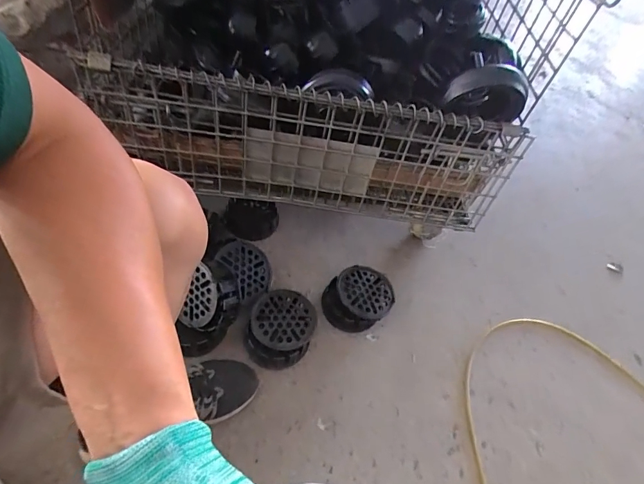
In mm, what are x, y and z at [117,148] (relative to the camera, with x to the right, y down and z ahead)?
(-152, -69, 283)

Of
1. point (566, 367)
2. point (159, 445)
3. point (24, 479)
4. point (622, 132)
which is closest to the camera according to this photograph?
point (159, 445)

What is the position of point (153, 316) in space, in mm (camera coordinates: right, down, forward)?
(-107, 48, 244)

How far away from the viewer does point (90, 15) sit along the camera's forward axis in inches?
23.08

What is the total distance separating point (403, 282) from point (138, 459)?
78.5 cm

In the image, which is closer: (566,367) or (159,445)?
(159,445)

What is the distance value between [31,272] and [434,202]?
0.70 meters

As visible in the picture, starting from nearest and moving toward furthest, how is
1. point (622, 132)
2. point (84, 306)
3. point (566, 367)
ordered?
1. point (84, 306)
2. point (566, 367)
3. point (622, 132)

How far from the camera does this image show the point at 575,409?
77.5 cm

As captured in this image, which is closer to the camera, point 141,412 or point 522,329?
point 141,412

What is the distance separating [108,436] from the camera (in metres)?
0.22

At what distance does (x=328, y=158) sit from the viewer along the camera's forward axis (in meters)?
0.70

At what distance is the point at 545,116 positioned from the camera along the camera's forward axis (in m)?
1.48

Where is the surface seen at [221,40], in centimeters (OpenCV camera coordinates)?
(-20.3, -40.6, 77.1)

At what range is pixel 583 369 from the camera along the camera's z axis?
840 mm

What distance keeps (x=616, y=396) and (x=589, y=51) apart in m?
1.65

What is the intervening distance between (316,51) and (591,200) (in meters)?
0.94

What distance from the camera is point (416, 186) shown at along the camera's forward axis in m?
0.75

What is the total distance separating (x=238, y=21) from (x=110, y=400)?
775mm

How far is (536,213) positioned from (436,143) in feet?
1.97

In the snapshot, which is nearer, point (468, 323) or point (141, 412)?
point (141, 412)

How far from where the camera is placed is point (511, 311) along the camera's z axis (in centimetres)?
90.6

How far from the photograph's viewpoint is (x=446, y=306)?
895mm
